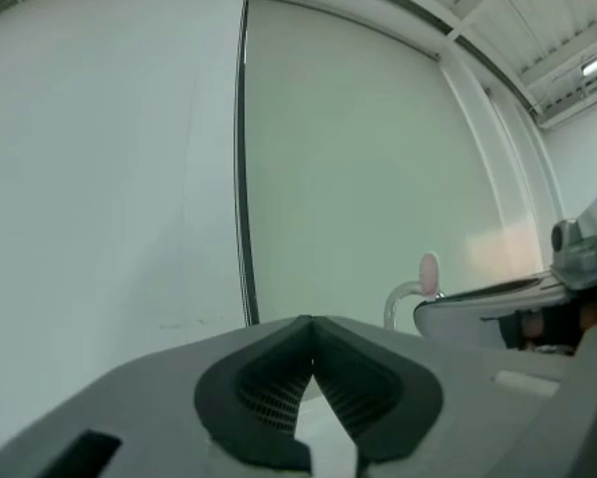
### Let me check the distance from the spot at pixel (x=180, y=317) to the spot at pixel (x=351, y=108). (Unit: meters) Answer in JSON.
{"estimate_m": 0.869}

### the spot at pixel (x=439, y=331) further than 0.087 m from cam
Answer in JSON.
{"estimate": true}

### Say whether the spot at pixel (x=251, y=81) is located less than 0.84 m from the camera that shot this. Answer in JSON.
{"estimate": true}

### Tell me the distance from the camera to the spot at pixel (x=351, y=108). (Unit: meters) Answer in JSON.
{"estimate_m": 0.703}

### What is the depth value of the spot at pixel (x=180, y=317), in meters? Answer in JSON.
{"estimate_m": 0.320}

